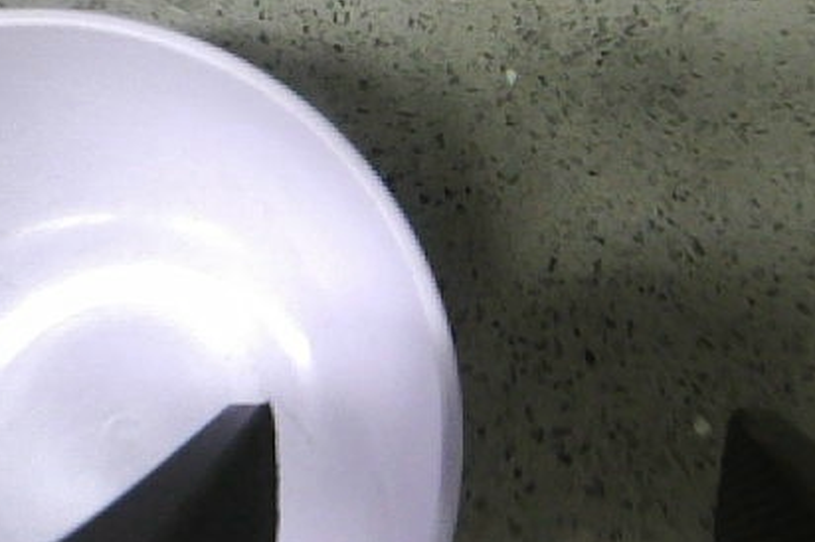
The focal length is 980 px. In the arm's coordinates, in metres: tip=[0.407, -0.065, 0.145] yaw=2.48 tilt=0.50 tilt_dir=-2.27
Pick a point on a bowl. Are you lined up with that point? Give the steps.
Bowl: pixel (131, 244)
Spot straight below the gripper: (491, 427)
Error right in the picture ≈ -0.072 m
Error up in the picture ≈ 0.035 m
Picture right, in the arm's axes = (cos(yaw), sin(yaw)) = (cos(2.48), sin(2.48)) = (-0.789, 0.614)
Picture up, in the arm's axes = (-sin(yaw), cos(yaw)) = (-0.614, -0.789)
Move = error right × picture right + error up × picture up = -0.072 × (-0.789, 0.614) + 0.035 × (-0.614, -0.789) = (0.035, -0.072) m
Goal = tip + move = (0.407, -0.065) + (0.035, -0.072) = (0.442, -0.137) m
Length of the move = √(0.035² + (-0.072)²) = 0.080 m
Lined up (within 0.02 m)? 0.080 ≥ 0.02, so no
